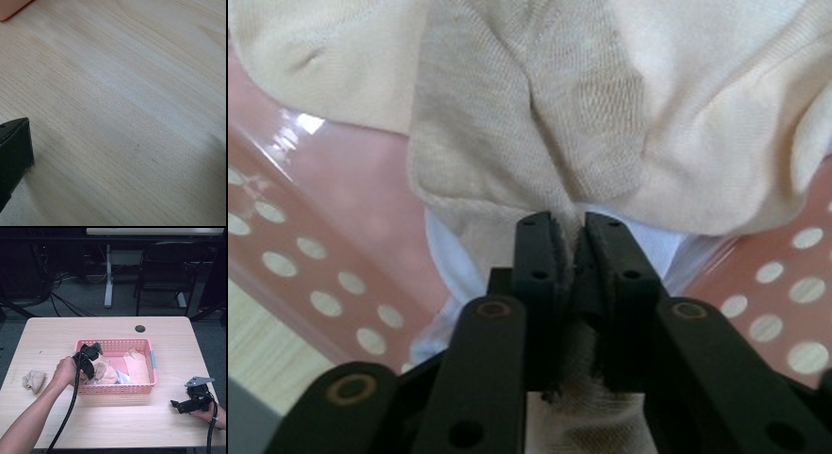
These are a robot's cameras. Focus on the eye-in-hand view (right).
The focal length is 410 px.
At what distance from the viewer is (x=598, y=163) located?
0.11m

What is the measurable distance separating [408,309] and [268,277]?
0.04 m

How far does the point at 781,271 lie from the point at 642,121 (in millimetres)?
63

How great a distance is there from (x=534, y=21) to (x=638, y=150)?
0.04 metres

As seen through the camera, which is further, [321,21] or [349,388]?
[321,21]

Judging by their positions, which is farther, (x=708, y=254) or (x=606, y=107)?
(x=708, y=254)

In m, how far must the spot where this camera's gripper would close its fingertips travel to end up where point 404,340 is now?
0.05

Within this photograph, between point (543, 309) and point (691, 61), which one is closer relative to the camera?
point (543, 309)

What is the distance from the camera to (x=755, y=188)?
0.12m

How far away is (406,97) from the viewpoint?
0.13 meters

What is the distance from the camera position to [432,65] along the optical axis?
0.372 feet

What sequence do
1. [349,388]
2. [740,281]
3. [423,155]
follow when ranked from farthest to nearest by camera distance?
[740,281]
[423,155]
[349,388]

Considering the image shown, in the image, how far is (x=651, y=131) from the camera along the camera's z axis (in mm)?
115

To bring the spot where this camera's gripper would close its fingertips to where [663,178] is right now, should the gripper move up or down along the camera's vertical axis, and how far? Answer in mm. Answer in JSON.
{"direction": "up", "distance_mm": 22}

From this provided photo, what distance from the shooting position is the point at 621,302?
77mm

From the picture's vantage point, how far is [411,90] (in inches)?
4.99

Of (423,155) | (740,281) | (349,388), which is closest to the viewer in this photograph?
(349,388)

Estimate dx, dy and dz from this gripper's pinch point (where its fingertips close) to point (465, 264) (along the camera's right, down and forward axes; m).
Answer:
(-0.029, 0.003, 0.002)

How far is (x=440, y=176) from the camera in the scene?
0.332 ft

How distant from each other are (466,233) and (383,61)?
63mm

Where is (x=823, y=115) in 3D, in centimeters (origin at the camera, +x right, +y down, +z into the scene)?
(7.9, -3.0, 10.9)

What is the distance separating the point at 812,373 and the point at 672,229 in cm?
5.1

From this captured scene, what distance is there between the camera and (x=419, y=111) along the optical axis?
11.2cm

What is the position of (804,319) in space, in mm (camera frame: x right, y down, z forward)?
(71, 24, 105)

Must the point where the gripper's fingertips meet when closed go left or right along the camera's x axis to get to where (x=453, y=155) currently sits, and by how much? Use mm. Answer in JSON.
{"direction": "left", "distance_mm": 29}

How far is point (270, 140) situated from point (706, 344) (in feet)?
0.46

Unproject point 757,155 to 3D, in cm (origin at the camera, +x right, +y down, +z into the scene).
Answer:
(6.5, -2.0, 11.6)
